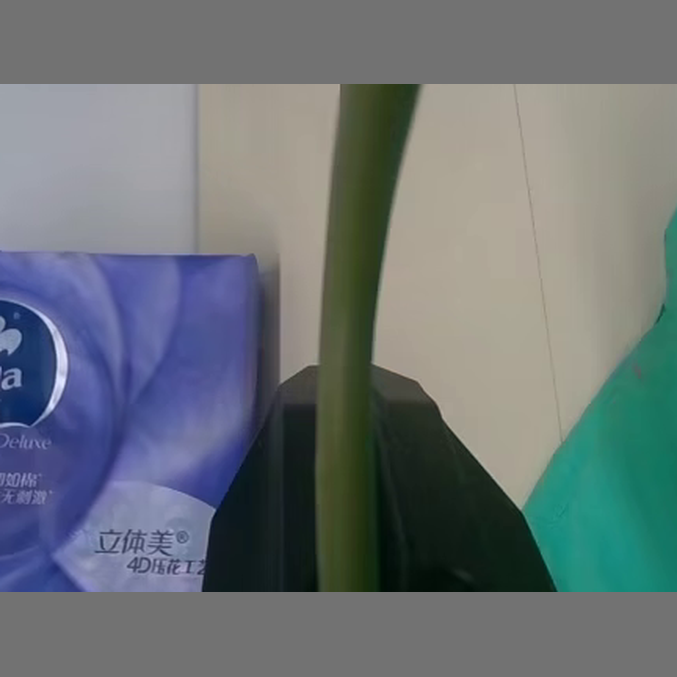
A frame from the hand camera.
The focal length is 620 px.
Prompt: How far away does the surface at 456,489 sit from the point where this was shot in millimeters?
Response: 69 millimetres

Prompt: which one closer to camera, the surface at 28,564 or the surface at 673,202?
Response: the surface at 673,202

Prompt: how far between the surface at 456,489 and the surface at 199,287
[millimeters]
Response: 343 millimetres

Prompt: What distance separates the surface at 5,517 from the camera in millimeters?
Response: 366 millimetres

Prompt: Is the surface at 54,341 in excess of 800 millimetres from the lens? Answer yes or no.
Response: no

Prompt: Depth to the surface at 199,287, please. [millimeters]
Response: 392 millimetres

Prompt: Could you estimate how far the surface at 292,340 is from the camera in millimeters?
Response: 399 millimetres

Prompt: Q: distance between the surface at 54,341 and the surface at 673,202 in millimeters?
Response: 346 millimetres

